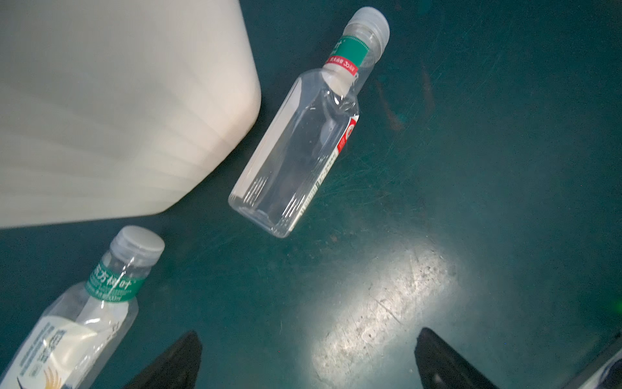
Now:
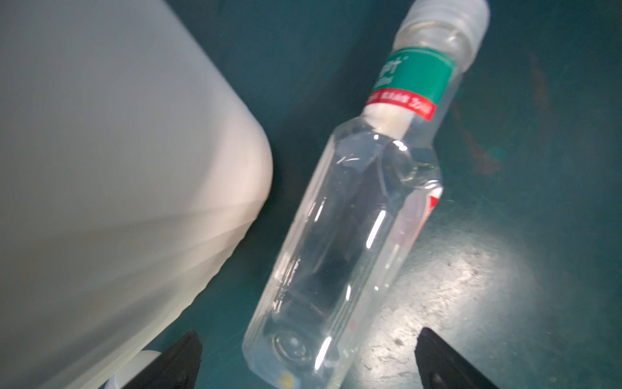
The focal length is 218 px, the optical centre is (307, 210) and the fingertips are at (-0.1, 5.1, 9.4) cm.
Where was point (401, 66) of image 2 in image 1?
[342, 44]
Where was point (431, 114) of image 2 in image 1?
[355, 72]
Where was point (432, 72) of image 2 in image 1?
[358, 51]
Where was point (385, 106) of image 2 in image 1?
[331, 64]
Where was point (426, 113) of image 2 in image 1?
[352, 71]
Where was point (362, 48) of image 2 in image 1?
[327, 41]
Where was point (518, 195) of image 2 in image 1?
[412, 145]
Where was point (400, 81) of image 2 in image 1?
[341, 52]
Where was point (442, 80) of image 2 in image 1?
[362, 56]
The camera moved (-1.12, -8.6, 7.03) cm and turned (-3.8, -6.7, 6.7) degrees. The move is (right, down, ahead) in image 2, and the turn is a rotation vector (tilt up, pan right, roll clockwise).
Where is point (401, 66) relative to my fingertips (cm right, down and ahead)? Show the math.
Same point in image 1: (342, 44)
Lens distortion: small, but non-square pixels can throw off triangulation
Depth: about 10.8 cm
Right of the camera: about 4.7 cm
Down from the camera: about -6.7 cm
Offset = (right, down, depth) - fingertips = (4.7, -6.7, 10.8) - (-0.1, 5.1, 9.4) = (4.8, -11.8, 1.4) cm
Between the fingers? no
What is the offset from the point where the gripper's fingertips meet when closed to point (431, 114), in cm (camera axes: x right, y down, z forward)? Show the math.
Same point in image 1: (355, 72)
Lens distortion: small, but non-square pixels can throw off triangulation
Depth: about 10.7 cm
Right of the camera: about 6.1 cm
Down from the camera: about -4.4 cm
Offset = (right, down, depth) - fingertips = (6.1, -4.4, 10.7) - (-0.1, 5.1, 9.4) = (6.2, -9.5, 1.3) cm
Between the fingers? no
